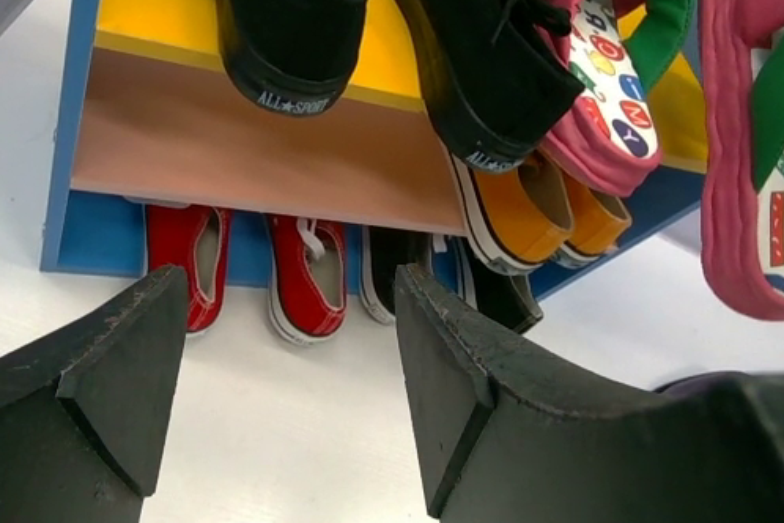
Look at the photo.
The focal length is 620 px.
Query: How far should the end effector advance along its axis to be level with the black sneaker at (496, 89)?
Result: 6.3 in
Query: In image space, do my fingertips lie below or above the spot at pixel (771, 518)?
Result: above
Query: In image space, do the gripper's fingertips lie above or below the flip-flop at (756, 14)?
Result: below
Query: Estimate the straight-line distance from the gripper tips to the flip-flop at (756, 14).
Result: 14.4 in
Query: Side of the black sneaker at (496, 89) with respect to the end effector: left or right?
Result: right
